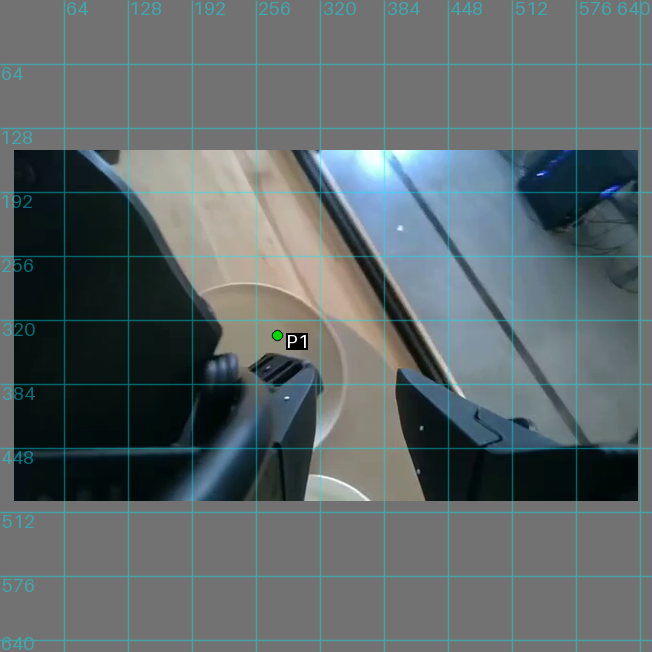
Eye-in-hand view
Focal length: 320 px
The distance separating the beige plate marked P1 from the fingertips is 27 cm.
